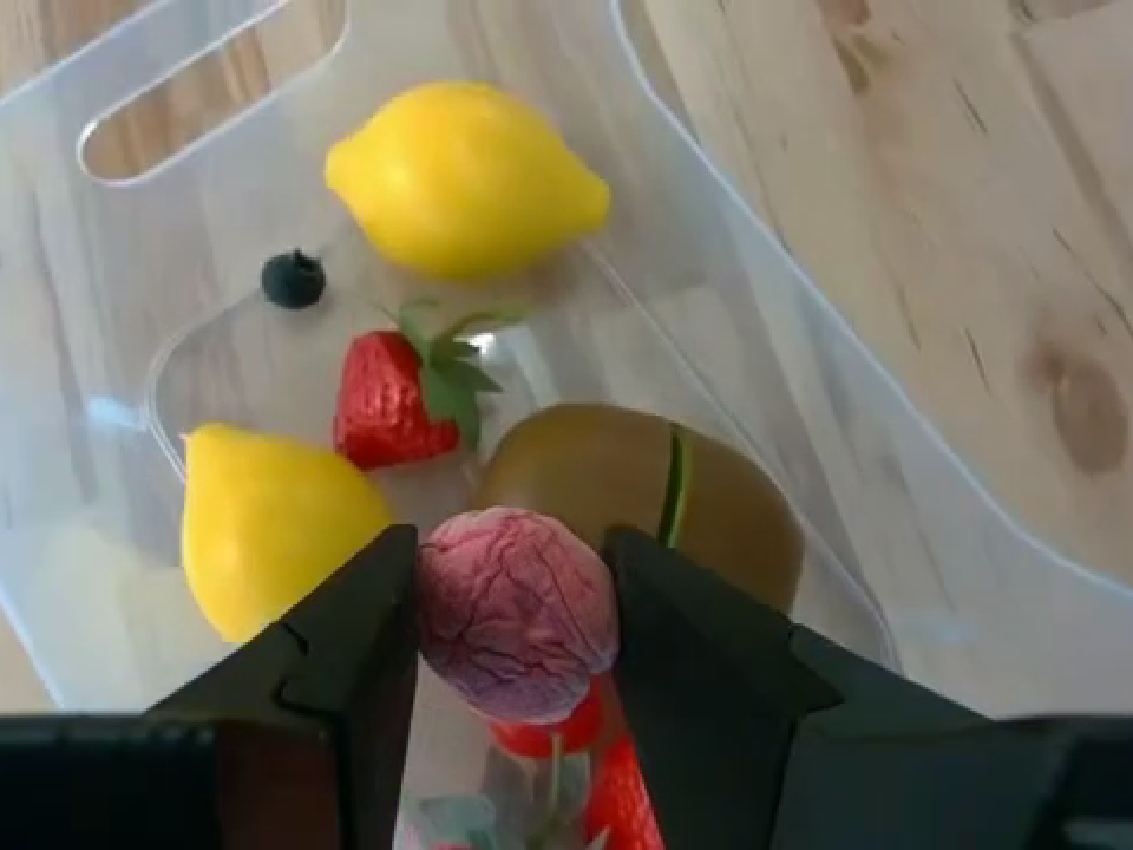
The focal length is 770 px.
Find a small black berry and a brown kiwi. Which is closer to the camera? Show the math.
Small black berry: pixel (293, 279), depth ≈ 18.5 cm
Brown kiwi: pixel (598, 463), depth ≈ 13.7 cm
Depths: 13.7 < 18.5
Closer to the camera: brown kiwi
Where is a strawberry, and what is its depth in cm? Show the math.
Location: (414, 378)
Endpoints: (343, 377), (475, 399)
Size in pixels = sqrt((475 - 343)^2 + (399 - 377)^2) = 134 px
Physical size ≈ 2.9 cm
Depth = focal length * physical size / size in pixels = 770 * 2.9 / 134 = 16.7 cm
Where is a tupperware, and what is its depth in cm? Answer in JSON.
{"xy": [67, 329], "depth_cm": 19.4}
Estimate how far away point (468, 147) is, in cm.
15.7
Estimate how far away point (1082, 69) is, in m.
0.196
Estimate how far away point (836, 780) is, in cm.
5.4
